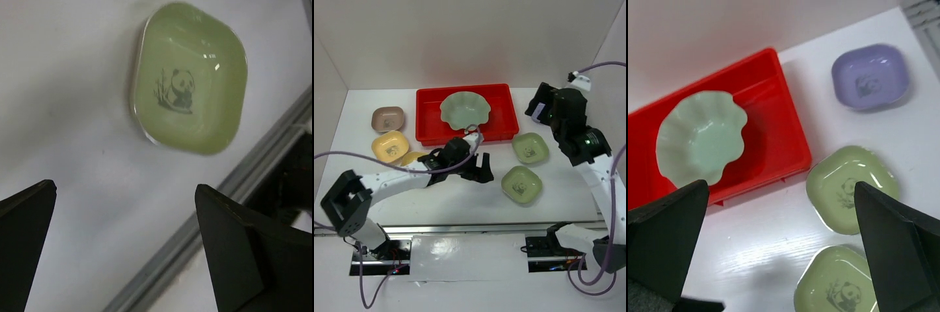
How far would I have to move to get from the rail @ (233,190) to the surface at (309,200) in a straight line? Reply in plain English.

In the real scene, the rail @ (233,190) and the surface at (309,200) are separated by 10.4 cm, point to point.

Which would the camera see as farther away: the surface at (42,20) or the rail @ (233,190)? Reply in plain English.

Given the surface at (42,20) and the rail @ (233,190), the farther one from the lens is the rail @ (233,190).

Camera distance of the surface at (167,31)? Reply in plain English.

The camera sees the surface at (167,31) at a depth of 27.7 cm.

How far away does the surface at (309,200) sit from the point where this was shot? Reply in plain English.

The distance from the camera to the surface at (309,200) is 36.8 cm.

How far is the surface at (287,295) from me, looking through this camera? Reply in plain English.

Relative to the camera, the surface at (287,295) sits at a depth of 6.6 cm.

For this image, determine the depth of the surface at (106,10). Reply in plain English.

The estimated depth of the surface at (106,10) from the camera is 24.1 cm.

